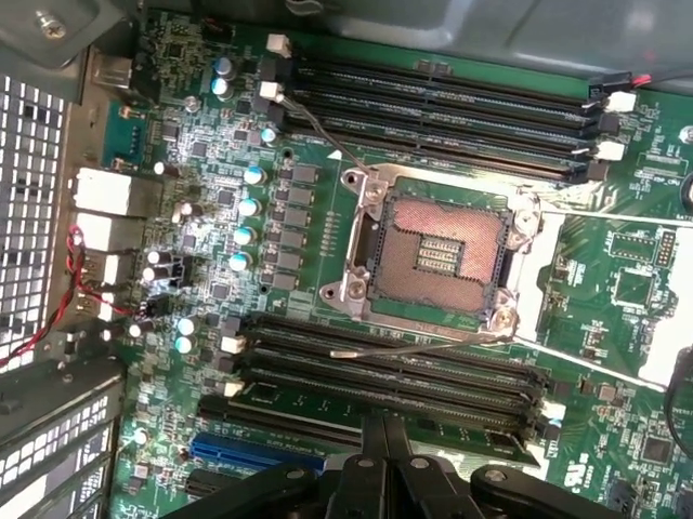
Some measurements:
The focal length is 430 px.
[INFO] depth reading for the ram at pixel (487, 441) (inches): 7.5
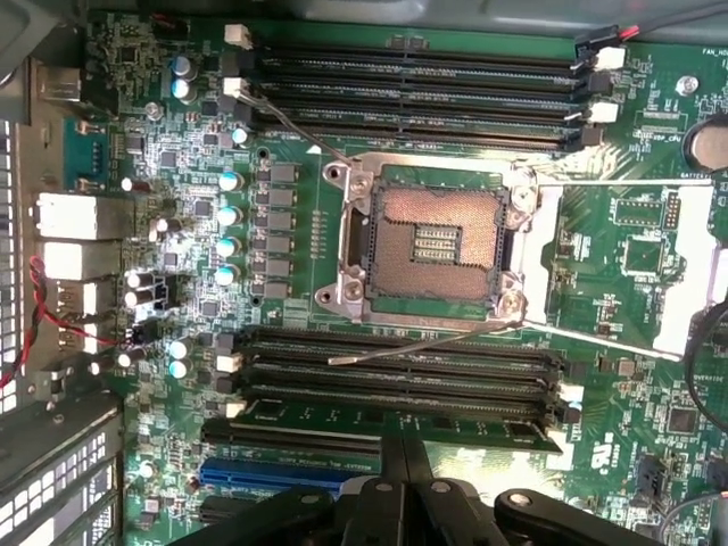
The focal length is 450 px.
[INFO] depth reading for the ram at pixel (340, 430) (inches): 7.3
